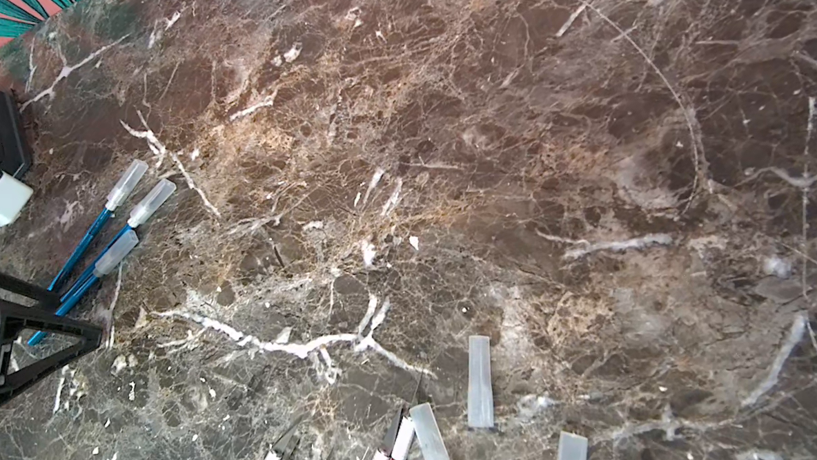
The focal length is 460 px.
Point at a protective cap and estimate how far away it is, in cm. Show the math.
Pixel: (162, 191)
Edges: (128, 225), (171, 182)
Span in pixels = √((171 − 128)² + (225 − 182)²) = 61 px
Physical span ≈ 4.8 cm
Distance from the camera = focal length × physical span / span in pixels = 460 × 4.8 / 61 = 36.2 cm
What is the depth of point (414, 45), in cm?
30.4
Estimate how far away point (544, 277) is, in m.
0.236
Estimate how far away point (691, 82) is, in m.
0.227
